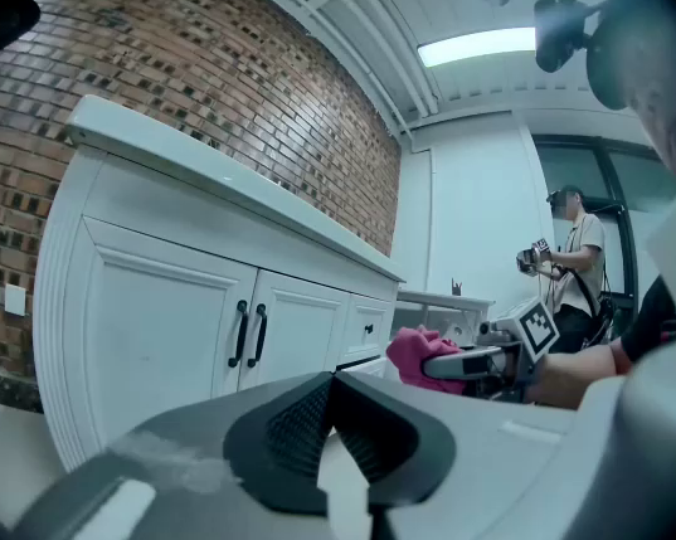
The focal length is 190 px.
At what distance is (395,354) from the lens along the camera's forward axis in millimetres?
207

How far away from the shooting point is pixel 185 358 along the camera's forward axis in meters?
0.232

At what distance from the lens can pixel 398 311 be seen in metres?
1.582

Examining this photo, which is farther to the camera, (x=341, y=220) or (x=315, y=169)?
(x=341, y=220)

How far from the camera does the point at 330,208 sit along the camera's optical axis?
3.691ft

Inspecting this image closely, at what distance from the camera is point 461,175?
5.286 ft

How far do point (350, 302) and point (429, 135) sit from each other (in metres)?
2.399

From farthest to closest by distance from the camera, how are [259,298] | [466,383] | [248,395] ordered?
[259,298], [466,383], [248,395]

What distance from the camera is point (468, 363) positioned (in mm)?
181

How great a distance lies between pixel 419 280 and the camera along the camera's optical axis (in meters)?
1.629

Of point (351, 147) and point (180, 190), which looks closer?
point (180, 190)

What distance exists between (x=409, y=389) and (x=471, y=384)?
0.181 m

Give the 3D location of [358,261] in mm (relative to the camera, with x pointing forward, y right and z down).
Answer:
(550, 59, -26)

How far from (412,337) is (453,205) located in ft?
6.096

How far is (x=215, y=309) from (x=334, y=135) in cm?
130.1

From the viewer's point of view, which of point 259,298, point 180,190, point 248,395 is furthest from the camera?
point 259,298

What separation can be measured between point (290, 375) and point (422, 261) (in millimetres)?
1572

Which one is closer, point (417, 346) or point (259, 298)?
point (417, 346)

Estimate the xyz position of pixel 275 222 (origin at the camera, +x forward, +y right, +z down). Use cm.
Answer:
(34.6, -12.0, -9.3)

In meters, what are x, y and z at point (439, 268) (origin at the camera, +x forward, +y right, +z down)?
(1.561, 0.891, -0.013)

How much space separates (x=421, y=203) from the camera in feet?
5.856

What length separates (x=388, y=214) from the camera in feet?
5.779

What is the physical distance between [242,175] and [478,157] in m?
2.260
